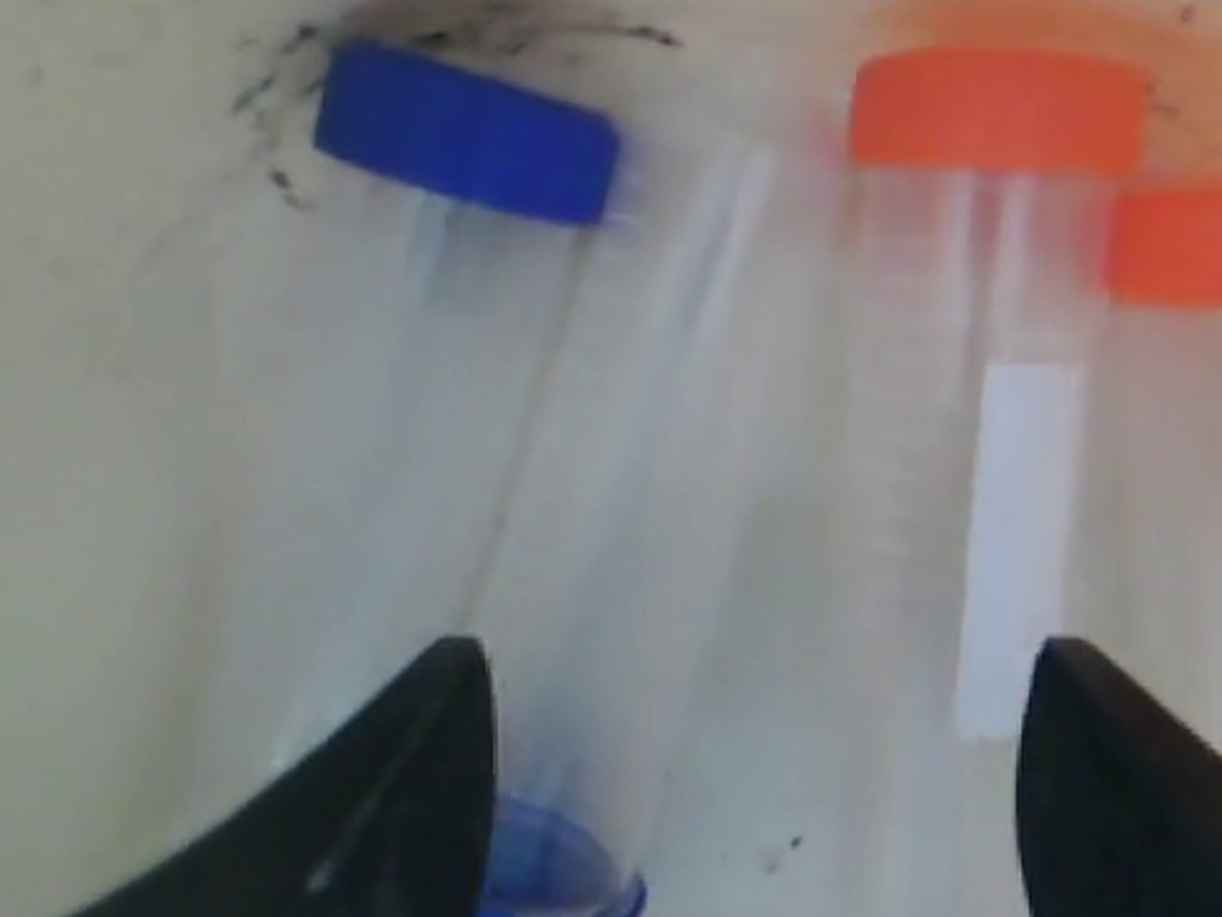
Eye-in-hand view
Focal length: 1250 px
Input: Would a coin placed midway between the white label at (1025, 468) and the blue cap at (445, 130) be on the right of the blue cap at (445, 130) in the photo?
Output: Yes.
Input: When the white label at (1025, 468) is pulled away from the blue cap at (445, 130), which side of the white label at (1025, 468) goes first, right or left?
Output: Right.
